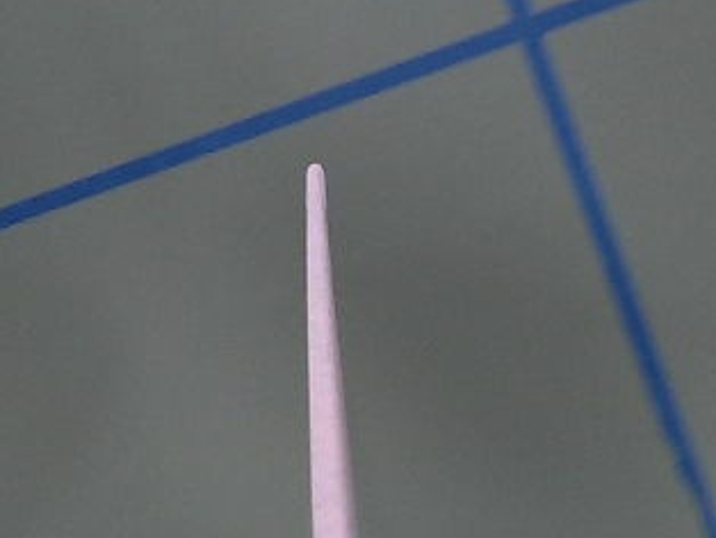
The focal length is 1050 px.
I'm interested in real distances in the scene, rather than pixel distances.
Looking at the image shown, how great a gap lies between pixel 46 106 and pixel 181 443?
17.8 centimetres

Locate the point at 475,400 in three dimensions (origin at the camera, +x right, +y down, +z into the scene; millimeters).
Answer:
(54, 61, 503)

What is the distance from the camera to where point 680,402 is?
19.58 inches

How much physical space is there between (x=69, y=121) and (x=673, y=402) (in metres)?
0.31

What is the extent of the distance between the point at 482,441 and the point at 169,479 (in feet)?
0.50

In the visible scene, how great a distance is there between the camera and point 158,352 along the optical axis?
511 millimetres

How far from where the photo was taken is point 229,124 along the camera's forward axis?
1.627 feet

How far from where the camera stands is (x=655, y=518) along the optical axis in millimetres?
504

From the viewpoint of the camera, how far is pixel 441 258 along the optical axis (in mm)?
497

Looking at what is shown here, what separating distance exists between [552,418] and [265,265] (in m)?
0.15

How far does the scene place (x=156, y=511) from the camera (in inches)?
20.47

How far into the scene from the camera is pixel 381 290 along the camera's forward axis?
500 millimetres

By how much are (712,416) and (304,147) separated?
0.726ft

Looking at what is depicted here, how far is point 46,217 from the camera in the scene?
0.51m

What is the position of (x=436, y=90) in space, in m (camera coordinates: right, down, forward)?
(0.036, -0.083, 0.488)

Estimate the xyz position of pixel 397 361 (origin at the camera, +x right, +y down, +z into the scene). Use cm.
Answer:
(1.8, 4.3, 50.4)

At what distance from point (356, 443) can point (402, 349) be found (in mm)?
50

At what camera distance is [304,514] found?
51.4 cm
